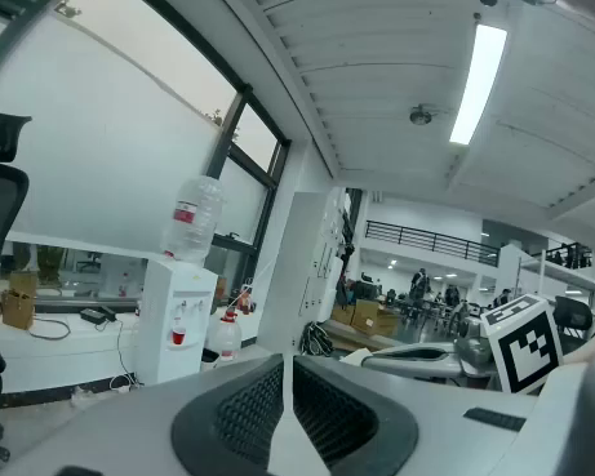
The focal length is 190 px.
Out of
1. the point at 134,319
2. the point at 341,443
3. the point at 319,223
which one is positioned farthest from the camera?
the point at 319,223

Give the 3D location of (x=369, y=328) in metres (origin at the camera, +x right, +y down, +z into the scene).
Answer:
(1.117, 1.342, 2.672)

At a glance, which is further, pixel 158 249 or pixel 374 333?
pixel 374 333

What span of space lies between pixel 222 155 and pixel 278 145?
1.100 metres

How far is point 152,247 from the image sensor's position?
50.17 inches

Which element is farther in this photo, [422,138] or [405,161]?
[405,161]

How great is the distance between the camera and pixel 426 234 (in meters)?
6.768

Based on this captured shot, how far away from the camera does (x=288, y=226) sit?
227.4 centimetres

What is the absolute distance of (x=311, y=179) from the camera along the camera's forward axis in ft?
9.191

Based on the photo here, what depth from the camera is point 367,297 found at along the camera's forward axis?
3.313 meters

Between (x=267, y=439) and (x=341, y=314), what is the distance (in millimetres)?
3362

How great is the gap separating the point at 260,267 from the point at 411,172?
285.3cm

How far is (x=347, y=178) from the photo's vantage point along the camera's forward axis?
138.91 inches

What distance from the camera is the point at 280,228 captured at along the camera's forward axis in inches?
91.41

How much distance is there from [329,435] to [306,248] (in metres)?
2.066

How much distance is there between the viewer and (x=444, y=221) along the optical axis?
21.847 feet

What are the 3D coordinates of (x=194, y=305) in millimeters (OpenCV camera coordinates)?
(-571, 361, 948)

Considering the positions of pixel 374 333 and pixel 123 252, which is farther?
pixel 374 333

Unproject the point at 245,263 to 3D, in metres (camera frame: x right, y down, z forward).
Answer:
(-0.639, 0.313, 2.340)

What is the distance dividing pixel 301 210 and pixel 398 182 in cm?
201.9

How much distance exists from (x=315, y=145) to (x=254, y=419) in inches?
119.50

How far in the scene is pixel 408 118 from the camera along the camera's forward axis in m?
2.019

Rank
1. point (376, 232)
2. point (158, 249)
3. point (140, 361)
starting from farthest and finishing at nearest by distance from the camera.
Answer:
point (376, 232) → point (158, 249) → point (140, 361)
